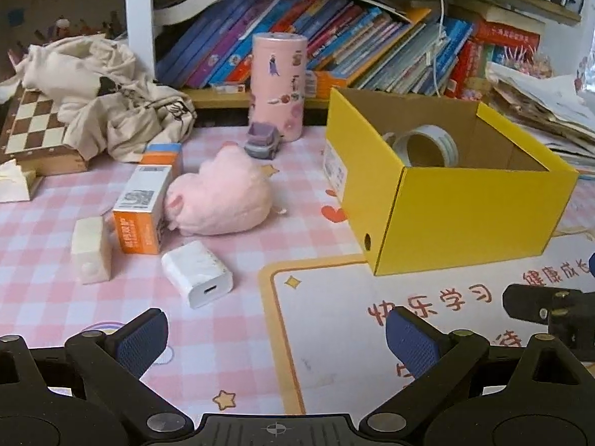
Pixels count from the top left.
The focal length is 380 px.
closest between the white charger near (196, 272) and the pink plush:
The white charger
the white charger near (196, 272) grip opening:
43mm
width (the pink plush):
98mm
